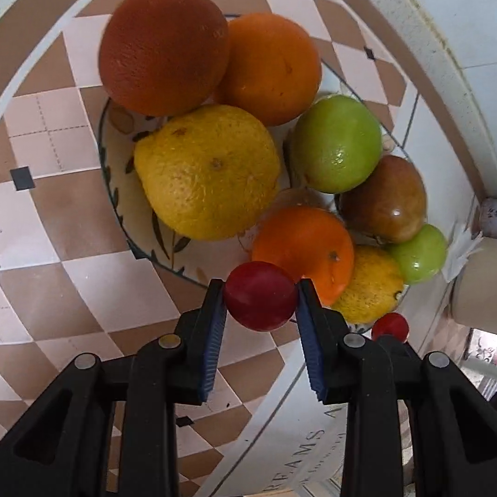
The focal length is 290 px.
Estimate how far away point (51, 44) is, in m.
0.11
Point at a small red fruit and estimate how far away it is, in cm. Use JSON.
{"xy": [260, 294], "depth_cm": 10.6}
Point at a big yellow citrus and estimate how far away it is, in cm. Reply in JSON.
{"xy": [207, 171], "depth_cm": 10.0}
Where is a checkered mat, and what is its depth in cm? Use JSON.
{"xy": [23, 231], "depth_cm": 12.0}
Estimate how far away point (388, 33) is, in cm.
23.6
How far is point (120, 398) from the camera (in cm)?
6.4
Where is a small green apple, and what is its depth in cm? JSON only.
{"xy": [419, 254], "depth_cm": 19.3}
